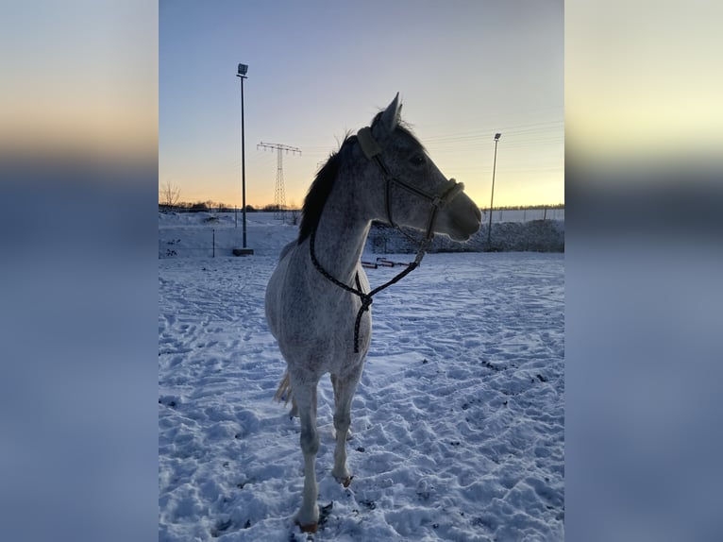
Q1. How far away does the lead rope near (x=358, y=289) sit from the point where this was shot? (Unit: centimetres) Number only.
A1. 196.6

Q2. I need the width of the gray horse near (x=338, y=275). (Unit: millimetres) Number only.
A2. 532

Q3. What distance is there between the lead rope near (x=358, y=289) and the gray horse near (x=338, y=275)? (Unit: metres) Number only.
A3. 0.220

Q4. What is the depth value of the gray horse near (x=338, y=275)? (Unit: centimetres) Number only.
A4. 177.5

